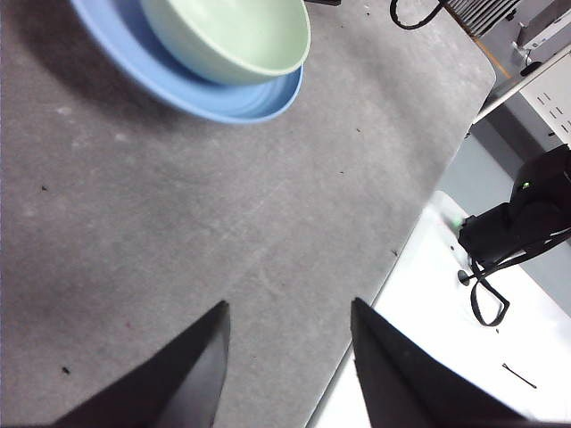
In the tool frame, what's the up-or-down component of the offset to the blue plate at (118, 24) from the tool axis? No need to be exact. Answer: Up 4 inches.
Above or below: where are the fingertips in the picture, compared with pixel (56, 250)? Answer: Below.
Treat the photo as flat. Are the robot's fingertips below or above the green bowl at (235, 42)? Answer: Below.
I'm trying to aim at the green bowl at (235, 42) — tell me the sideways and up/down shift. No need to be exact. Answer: Left 2 inches, up 4 inches.
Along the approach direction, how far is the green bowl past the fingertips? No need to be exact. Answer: 12 inches.
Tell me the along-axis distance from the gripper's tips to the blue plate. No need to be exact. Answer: 10 inches.
